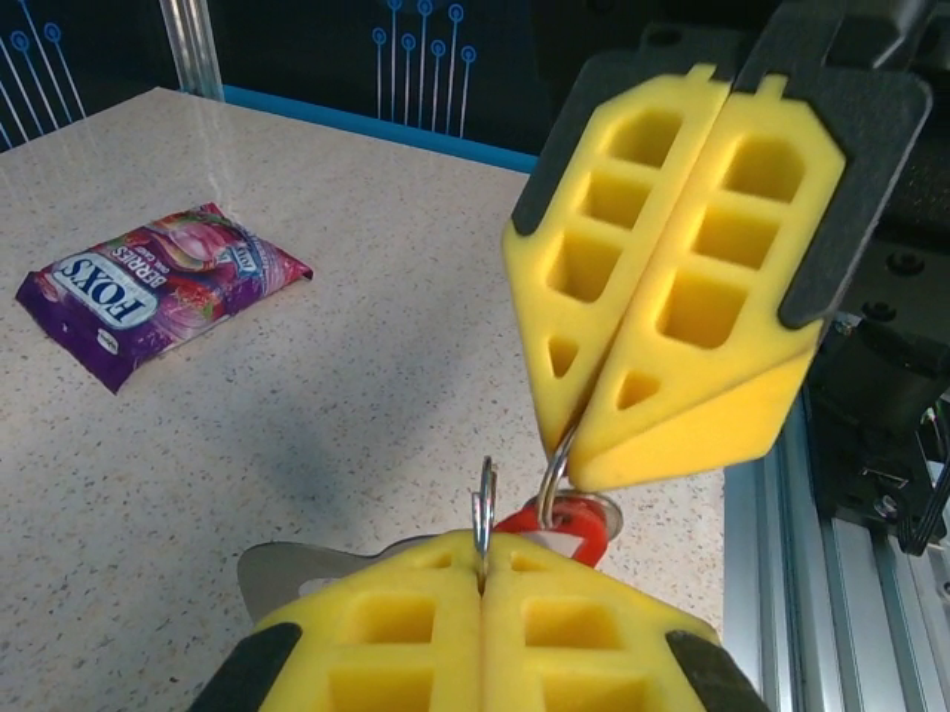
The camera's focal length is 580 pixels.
> Reading the image from left to right, which do you come to first, the purple snack packet at (120, 303) or the small red key tag at (579, 518)?
the purple snack packet
> If the purple snack packet at (120, 303) gets towed away from the middle of the image, which side goes last, right or left?
right
> Sorting by position in the frame with the highest in the image listed first, which of the purple snack packet at (120, 303) or the small red key tag at (579, 518) comes first?
the purple snack packet
